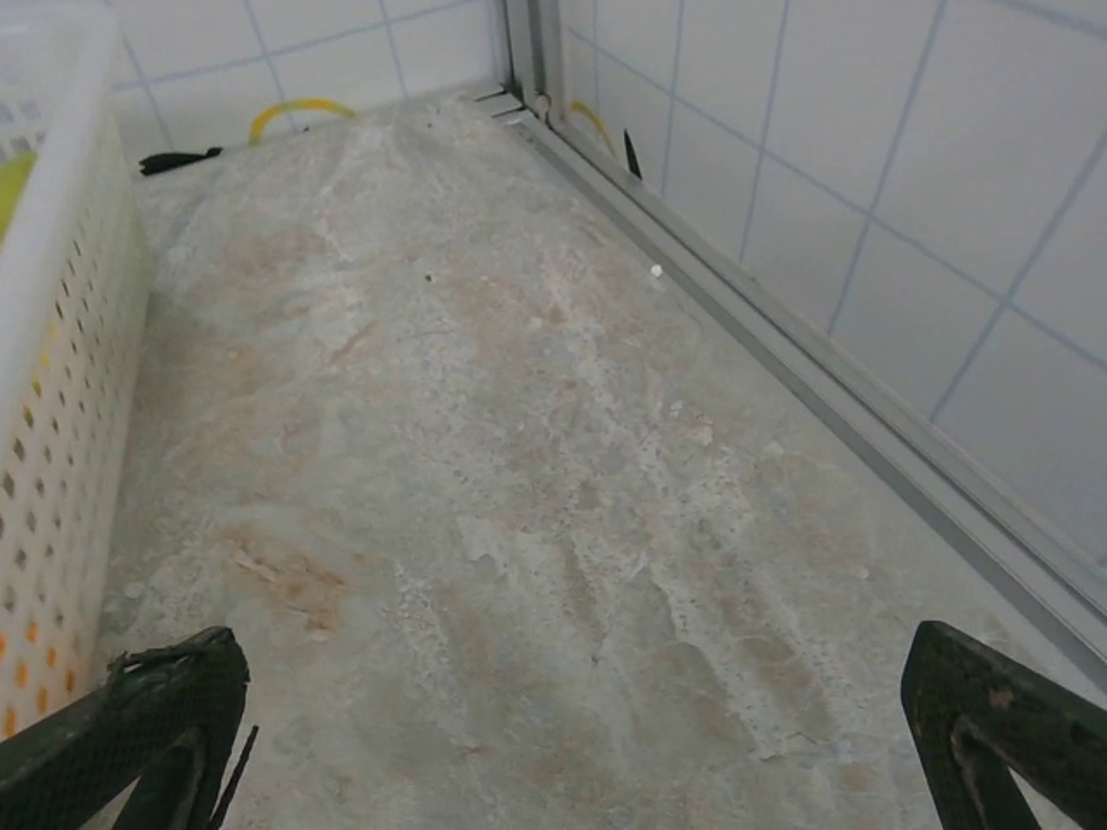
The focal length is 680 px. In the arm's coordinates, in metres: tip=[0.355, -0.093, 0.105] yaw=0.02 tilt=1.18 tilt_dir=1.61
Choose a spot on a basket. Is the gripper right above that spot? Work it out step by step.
Basket: pixel (78, 284)
Where the gripper would land: (597, 814)
Offset right in the image ≈ -0.150 m
Offset up in the image ≈ 0.128 m
Image right, in the arm's axes = (cos(yaw), sin(yaw)) = (cos(0.02), sin(0.02)) = (1.000, 0.020)
Image up, in the arm's axes = (-sin(yaw), cos(yaw)) = (-0.020, 1.000)
Move = offset right × image right + offset up × image up = -0.150 × (1.000, 0.020) + 0.128 × (-0.020, 1.000) = (-0.153, 0.125) m
Target = tip + move = (0.355, -0.093) + (-0.153, 0.125) = (0.202, 0.032) m
Distance to move = √((-0.153)² + 0.125²) = 0.198 m
Lined up (within 0.02 m)? 0.198 ≥ 0.02, so no
